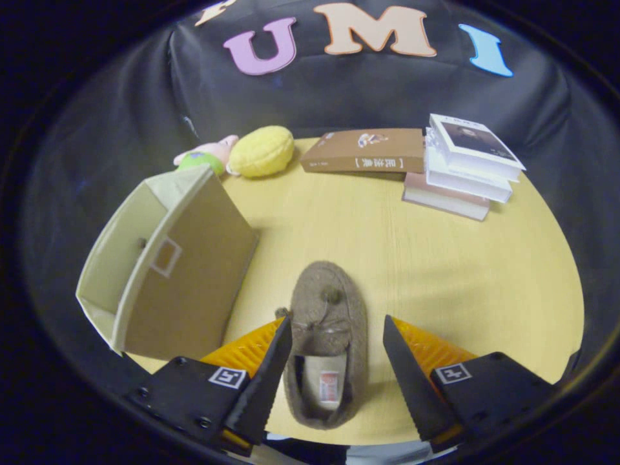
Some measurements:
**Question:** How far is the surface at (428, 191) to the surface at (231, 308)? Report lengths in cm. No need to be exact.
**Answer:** roughly 41 centimetres

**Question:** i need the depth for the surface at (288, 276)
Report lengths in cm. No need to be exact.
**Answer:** It's 33 centimetres away.

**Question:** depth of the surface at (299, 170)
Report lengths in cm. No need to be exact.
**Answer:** Roughly 51 centimetres.

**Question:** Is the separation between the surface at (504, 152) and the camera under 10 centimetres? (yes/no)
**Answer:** no

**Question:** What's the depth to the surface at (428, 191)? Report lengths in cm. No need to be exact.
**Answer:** Roughly 34 centimetres from the viewpoint.

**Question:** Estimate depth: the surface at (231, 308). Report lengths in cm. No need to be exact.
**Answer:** It's roughly 31 centimetres from the lens.

